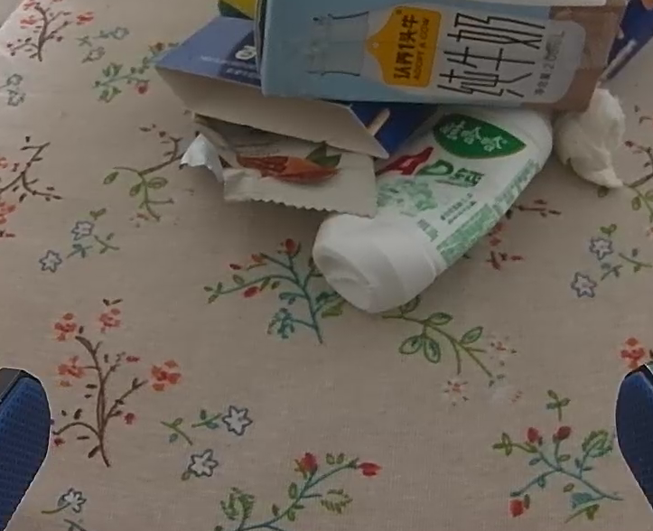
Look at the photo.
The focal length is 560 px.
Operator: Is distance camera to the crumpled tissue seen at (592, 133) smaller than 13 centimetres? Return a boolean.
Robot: False
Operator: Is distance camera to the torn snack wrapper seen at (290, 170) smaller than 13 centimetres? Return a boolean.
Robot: False
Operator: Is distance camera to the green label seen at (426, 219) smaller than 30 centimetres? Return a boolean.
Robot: True
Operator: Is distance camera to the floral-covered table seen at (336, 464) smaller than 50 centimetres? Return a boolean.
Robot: True
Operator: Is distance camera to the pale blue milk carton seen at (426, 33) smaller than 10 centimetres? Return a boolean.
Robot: False
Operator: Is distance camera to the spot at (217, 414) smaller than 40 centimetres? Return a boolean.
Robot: True
